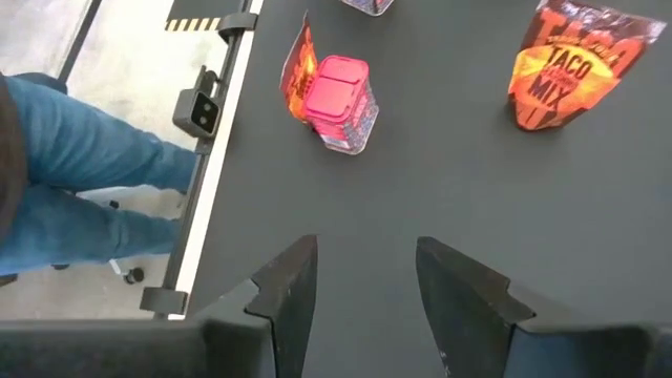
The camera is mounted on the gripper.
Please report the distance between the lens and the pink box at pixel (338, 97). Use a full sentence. The z-distance from the camera to the pink box at pixel (338, 97) is 0.310 metres.
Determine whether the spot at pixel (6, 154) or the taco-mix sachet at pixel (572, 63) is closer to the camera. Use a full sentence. Between the taco-mix sachet at pixel (572, 63) and the spot at pixel (6, 154), the nearer to the camera turns out to be the taco-mix sachet at pixel (572, 63).
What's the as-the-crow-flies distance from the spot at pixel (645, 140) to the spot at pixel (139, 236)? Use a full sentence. The spot at pixel (645, 140) and the spot at pixel (139, 236) sit about 1.056 metres from each other.
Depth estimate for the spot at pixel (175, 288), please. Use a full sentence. From where the picture was taken, the spot at pixel (175, 288) is about 0.382 metres away.
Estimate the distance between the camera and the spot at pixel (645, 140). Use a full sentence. The distance between the lens and the spot at pixel (645, 140) is 0.315 metres.
